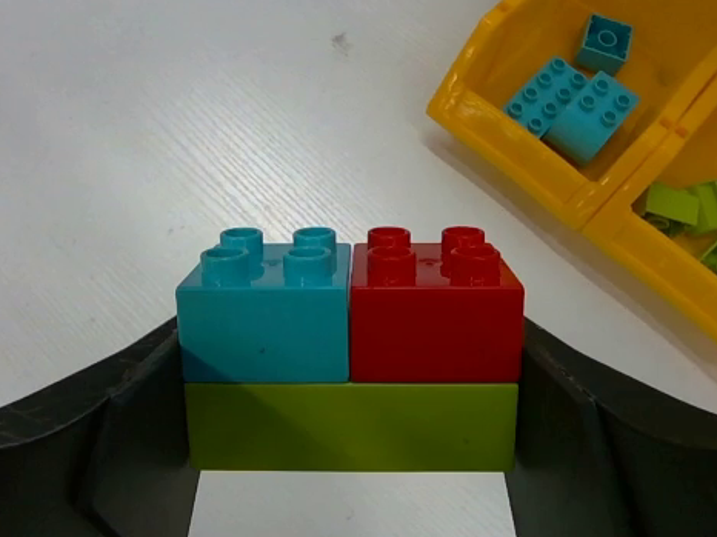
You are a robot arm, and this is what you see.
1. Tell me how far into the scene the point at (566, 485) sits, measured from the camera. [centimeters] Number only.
9.2
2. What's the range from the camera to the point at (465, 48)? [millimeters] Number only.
348
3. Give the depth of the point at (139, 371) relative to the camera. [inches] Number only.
3.9
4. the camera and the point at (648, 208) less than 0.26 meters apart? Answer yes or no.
No.
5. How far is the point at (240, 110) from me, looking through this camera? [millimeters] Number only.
398
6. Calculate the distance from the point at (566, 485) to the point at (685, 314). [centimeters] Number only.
29.9
